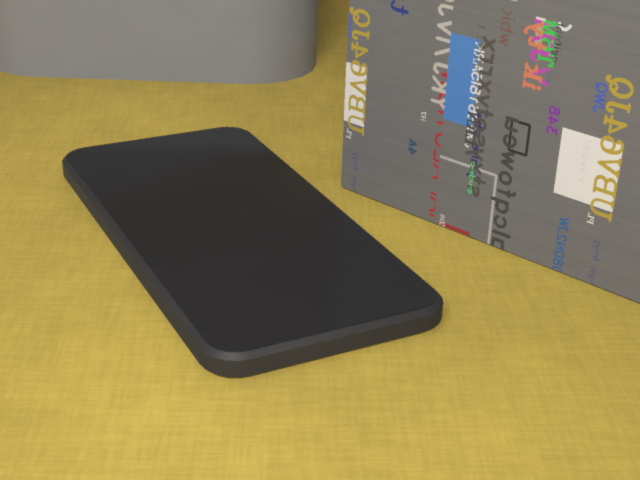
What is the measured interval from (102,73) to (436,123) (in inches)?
7.64

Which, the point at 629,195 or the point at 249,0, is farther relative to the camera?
the point at 249,0

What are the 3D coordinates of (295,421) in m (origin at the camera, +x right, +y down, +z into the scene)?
(-0.006, 0.045, 0.272)

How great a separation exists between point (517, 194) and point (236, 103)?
16.6cm

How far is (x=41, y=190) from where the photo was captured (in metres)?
0.388

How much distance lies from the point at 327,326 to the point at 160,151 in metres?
0.132

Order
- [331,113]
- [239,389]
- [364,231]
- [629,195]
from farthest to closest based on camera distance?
[331,113] > [364,231] > [629,195] > [239,389]

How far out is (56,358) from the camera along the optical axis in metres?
0.294

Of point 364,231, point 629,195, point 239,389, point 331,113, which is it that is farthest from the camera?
point 331,113

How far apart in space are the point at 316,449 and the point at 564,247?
11.9cm

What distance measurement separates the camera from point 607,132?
31.8 cm

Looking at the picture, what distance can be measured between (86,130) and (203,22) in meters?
0.079

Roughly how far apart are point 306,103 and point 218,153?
8.5 centimetres

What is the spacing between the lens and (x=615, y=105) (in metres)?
0.313

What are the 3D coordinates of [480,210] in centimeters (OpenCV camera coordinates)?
(5.2, -1.0, 35.8)

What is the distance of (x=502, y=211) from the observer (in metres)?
0.352

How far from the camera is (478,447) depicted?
0.266 meters

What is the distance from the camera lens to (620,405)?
28.3 centimetres

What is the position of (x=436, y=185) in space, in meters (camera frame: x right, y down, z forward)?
(0.039, -0.018, 0.367)

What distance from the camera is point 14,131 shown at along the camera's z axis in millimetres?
436

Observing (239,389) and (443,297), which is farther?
(443,297)

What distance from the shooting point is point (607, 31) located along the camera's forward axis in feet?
1.009

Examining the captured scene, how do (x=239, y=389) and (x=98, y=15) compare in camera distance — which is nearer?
(x=239, y=389)
